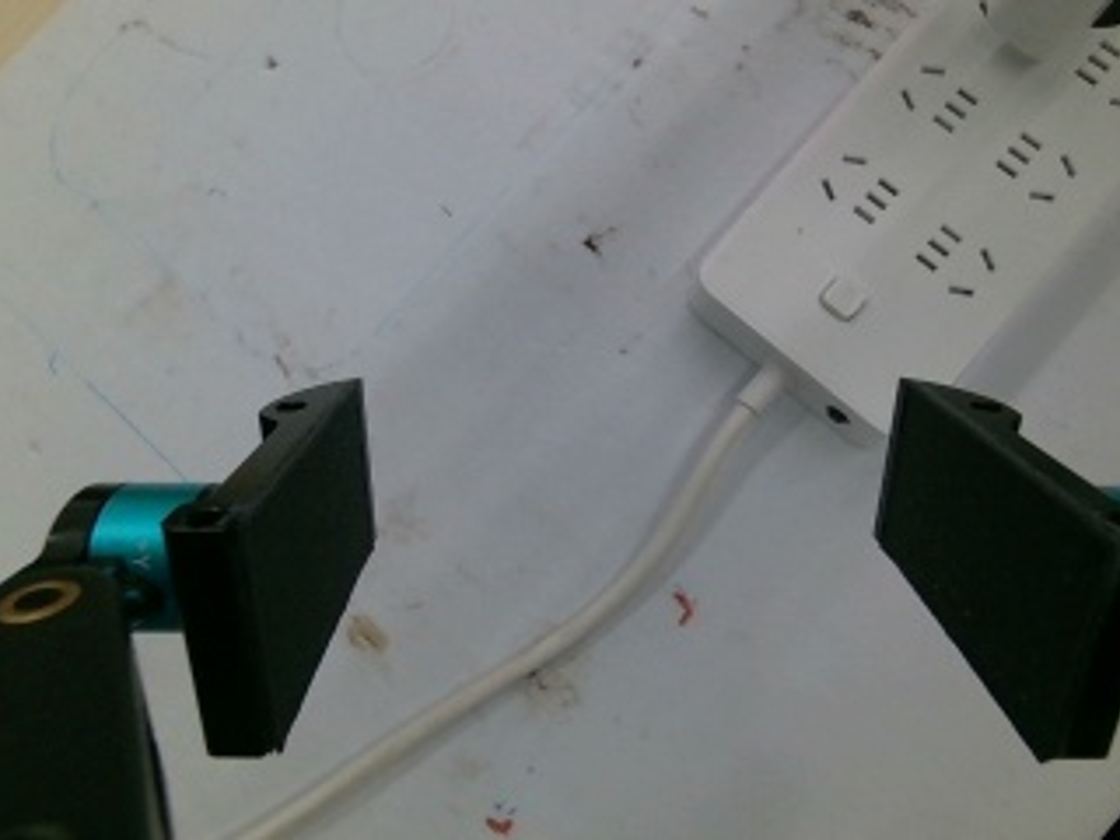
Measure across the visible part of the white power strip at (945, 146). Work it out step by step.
True size: about 8.5 cm
Opposite edges: (871, 76), (1059, 254)
Apparent size = sqrt((1059 - 871)^2 + (254 - 76)^2) = 259 px
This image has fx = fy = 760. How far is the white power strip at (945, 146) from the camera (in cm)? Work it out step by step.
Distance from the camera = focal length * true size / apparent size = 760 * 8.5 / 259 = 24.9 cm
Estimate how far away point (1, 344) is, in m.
0.301
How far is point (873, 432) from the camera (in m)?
0.245
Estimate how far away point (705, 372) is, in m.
0.275
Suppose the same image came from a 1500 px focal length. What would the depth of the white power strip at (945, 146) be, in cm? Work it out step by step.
Distance from the camera = focal length * true size / apparent size = 1500 * 8.5 / 259 = 49.2 cm
